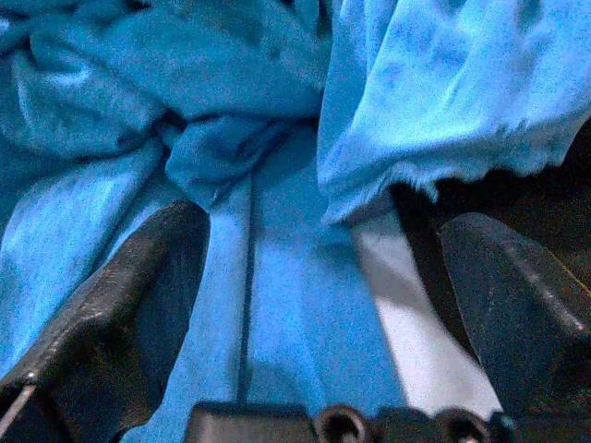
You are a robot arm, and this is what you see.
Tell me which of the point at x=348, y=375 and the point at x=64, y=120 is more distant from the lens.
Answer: The point at x=64, y=120
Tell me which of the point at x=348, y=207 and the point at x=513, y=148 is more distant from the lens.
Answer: The point at x=348, y=207
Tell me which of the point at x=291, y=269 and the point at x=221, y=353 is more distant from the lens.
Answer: The point at x=291, y=269
